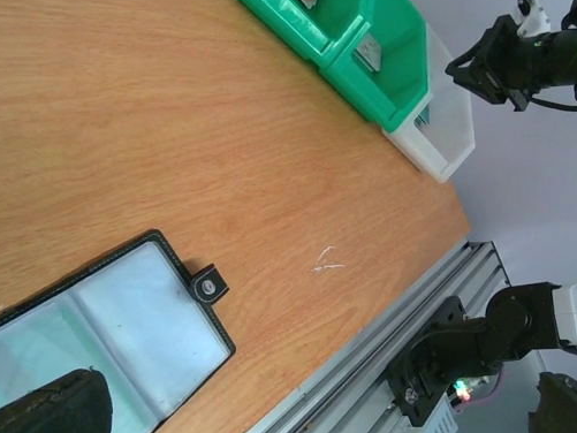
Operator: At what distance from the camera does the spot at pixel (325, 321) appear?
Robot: 402 millimeters
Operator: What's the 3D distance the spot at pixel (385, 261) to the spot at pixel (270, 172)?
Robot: 178 millimeters
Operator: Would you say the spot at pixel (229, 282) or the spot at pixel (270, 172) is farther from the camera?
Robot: the spot at pixel (270, 172)
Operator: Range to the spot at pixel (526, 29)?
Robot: 516 millimeters
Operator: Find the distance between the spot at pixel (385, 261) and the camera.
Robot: 502 millimeters
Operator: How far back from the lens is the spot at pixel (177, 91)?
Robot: 370 millimeters
